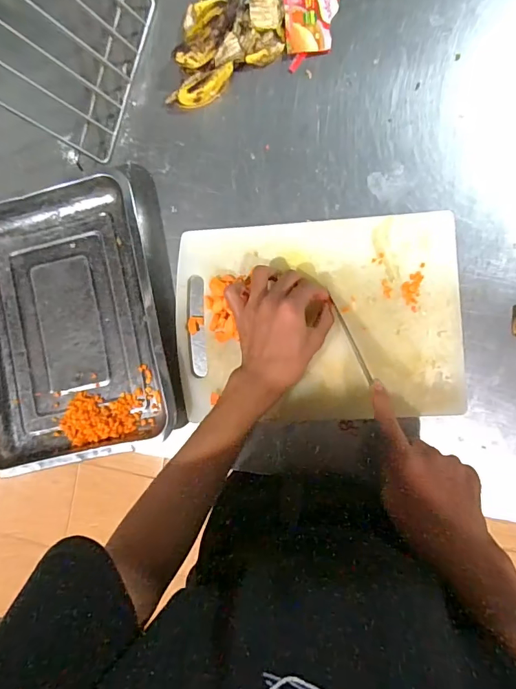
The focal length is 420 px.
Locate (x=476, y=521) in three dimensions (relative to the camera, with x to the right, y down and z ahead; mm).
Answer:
(195, 158, 380)

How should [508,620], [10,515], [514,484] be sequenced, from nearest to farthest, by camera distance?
1. [508,620]
2. [514,484]
3. [10,515]

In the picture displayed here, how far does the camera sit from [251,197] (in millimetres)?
523

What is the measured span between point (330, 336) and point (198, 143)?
0.971 ft

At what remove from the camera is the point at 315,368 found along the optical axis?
1.673 feet

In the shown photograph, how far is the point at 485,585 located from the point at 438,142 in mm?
472

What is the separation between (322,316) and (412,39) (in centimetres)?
35.9

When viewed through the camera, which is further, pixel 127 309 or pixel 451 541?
pixel 127 309

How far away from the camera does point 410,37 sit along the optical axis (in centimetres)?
50.2

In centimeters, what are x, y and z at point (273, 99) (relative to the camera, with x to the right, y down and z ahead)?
(2.0, -31.0, 52.3)

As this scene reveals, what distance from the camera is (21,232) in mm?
543

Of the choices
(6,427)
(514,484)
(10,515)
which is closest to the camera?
(514,484)

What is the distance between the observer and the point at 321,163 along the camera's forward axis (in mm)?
515

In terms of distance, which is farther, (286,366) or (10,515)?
(10,515)

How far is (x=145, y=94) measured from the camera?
539mm

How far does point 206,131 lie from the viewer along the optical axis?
0.53 m

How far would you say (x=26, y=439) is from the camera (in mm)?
541

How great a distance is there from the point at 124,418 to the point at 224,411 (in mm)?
160

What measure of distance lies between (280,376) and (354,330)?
4.76 inches

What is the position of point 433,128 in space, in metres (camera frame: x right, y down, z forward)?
(0.214, -0.264, 0.505)

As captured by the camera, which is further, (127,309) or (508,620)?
(127,309)

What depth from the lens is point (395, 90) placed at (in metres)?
0.51

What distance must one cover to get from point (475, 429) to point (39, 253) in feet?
1.93
